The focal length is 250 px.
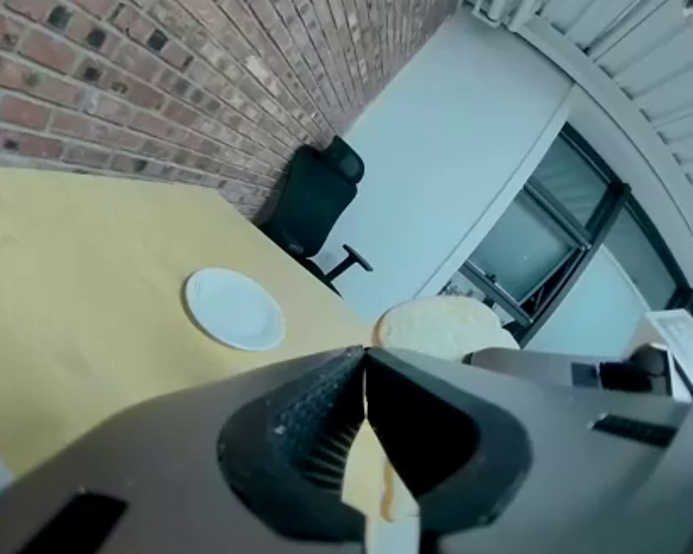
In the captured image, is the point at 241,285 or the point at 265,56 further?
the point at 265,56

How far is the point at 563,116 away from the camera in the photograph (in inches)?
49.03

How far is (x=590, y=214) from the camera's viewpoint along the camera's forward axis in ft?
5.737

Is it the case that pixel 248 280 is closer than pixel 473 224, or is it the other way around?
pixel 248 280

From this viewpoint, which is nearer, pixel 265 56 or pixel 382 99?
pixel 265 56

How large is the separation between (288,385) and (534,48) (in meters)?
2.482

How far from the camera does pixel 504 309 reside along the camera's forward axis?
2.000 m

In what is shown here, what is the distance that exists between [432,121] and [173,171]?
154.0cm

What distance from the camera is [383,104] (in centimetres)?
146.3

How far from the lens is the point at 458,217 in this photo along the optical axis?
1.558 m

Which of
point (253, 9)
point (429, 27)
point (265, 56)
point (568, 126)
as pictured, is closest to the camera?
point (253, 9)

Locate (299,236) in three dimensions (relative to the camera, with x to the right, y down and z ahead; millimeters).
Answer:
(-281, -234, 1487)

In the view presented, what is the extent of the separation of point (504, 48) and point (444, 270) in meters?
1.746

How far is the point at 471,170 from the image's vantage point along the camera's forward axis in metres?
1.470

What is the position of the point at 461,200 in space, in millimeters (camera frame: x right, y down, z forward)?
(762, -483, 1529)

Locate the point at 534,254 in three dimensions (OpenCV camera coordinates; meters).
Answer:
(1.611, -0.126, 1.886)

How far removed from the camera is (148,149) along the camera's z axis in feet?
1.784

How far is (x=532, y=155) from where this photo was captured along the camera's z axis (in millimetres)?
1363

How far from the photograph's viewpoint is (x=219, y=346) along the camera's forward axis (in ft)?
1.000

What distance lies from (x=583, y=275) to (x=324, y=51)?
2.556 meters

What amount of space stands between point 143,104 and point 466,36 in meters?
2.088

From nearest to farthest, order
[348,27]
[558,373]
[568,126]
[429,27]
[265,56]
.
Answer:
[558,373], [265,56], [348,27], [429,27], [568,126]

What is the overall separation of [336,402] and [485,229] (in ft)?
5.737
